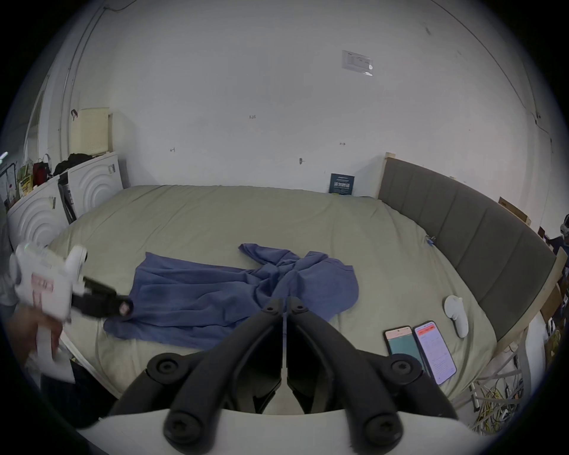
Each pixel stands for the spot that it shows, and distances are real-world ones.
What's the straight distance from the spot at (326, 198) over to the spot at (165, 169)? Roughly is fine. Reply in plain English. It comes to 1265 mm.
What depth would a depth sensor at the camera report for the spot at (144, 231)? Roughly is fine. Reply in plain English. Maybe 509 mm.
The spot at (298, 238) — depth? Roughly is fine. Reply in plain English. The depth is 559 mm.
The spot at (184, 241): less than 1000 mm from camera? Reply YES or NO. YES
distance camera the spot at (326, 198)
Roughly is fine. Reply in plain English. Its depth is about 946 mm.
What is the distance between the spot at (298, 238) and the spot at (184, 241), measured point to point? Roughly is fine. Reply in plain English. Just about 381 mm.
